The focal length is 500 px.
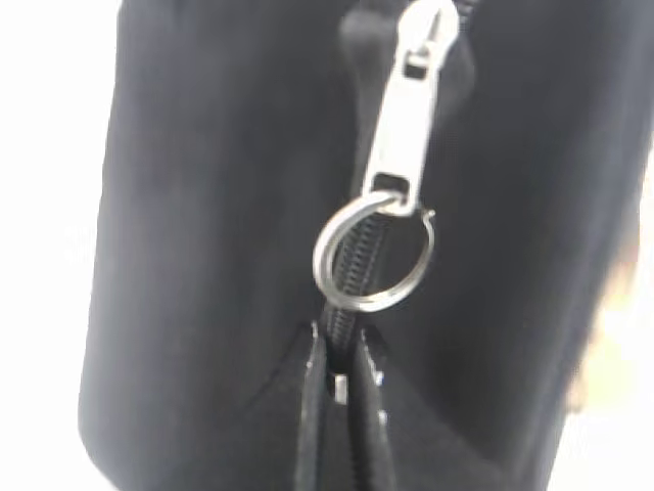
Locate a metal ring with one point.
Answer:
(373,253)

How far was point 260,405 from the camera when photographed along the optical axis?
8.3 cm

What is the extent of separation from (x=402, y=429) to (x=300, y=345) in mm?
34

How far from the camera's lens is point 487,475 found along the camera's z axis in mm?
65

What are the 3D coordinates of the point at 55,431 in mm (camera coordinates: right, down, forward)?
(-104, 77, 194)

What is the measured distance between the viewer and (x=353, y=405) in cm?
9.2

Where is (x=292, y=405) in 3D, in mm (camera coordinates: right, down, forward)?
(-6, 29, 82)

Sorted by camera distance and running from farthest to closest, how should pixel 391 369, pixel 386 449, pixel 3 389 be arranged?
pixel 3 389 > pixel 391 369 > pixel 386 449

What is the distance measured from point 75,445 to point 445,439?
0.552 ft

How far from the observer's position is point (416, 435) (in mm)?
74

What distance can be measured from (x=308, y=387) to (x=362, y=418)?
0.011m

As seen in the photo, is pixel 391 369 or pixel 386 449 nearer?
pixel 386 449

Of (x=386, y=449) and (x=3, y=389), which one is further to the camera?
(x=3, y=389)

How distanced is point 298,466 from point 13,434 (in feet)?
0.578

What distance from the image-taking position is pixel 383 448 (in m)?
0.071

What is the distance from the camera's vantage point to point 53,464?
183 mm

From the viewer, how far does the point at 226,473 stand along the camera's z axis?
6.4 centimetres

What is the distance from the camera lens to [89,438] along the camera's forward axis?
19.7 centimetres
